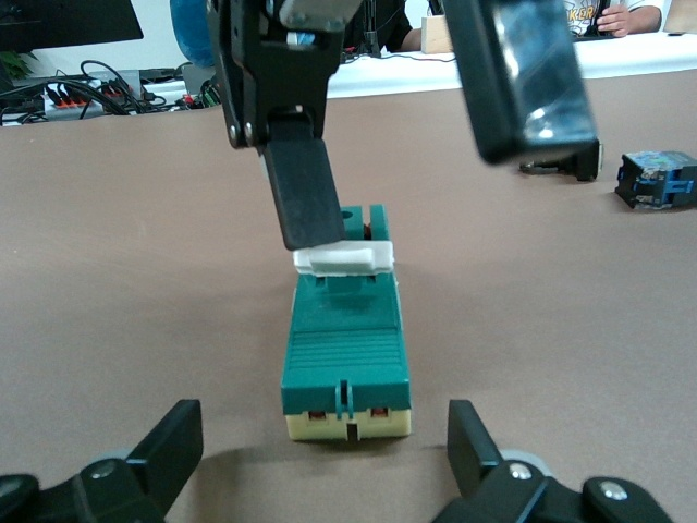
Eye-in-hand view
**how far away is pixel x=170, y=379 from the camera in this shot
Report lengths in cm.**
18.6 centimeters

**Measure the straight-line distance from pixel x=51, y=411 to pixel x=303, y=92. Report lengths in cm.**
16.8 centimeters

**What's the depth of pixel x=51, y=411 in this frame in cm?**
17.4 centimeters

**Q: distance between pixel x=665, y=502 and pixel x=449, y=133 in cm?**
42.4 centimeters

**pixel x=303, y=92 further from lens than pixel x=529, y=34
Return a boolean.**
true

